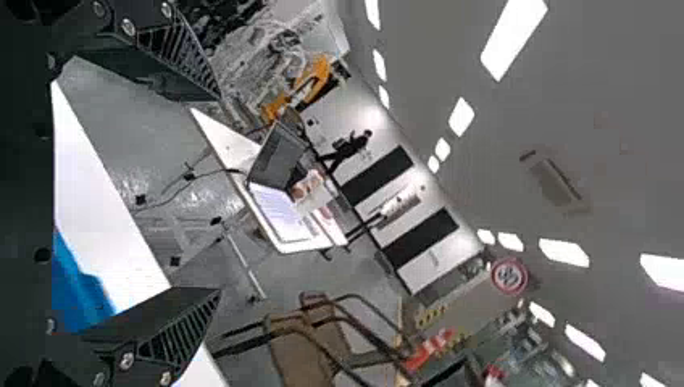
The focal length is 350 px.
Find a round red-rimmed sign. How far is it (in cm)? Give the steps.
Pixel: (508, 270)
Endpoints: (508, 258), (508, 294)
Span in the image = 294 - 258 = 36 px
Actual span: about 45.5 cm
Distance from the camera = focal length * actual span / span in the image = 350 * 45.5 / 36 = 442.4 cm
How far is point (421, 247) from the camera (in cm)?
927.9
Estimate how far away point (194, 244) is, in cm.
120.6
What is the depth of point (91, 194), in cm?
43.6
